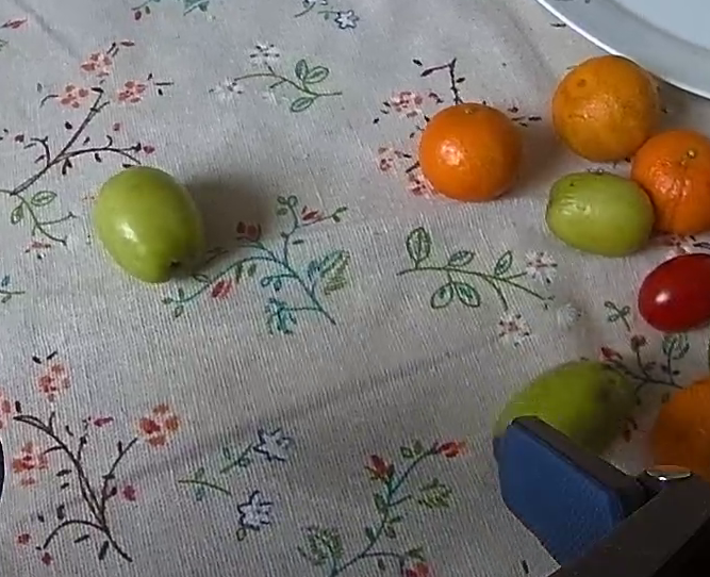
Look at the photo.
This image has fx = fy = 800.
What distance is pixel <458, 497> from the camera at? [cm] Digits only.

19.5

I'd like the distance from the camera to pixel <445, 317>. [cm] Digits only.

22.1

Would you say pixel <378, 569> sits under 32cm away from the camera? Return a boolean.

true

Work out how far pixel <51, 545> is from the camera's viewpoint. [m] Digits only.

0.183

